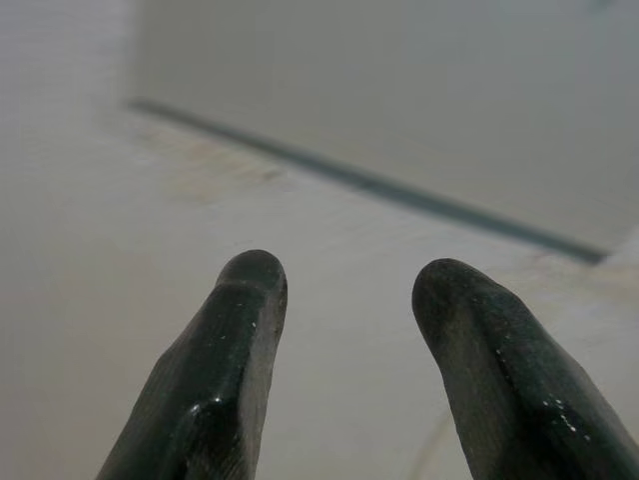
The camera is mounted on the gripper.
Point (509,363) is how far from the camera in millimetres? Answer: About 62 mm
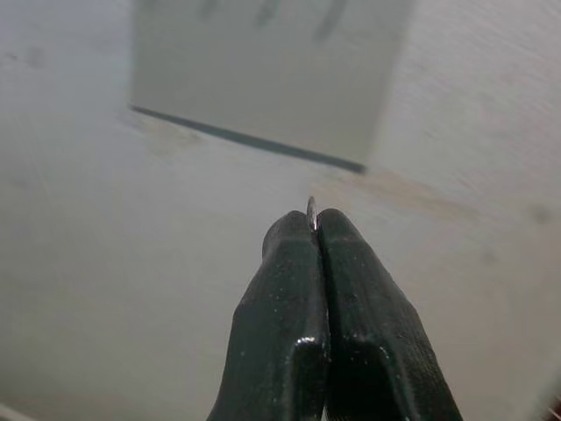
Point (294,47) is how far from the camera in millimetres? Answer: About 341 mm
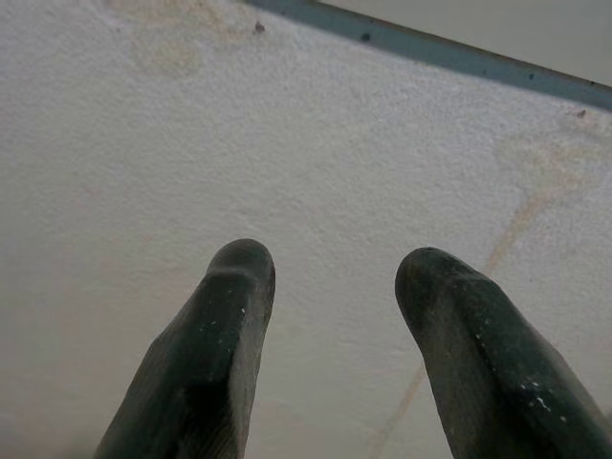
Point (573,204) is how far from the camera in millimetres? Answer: About 218 mm
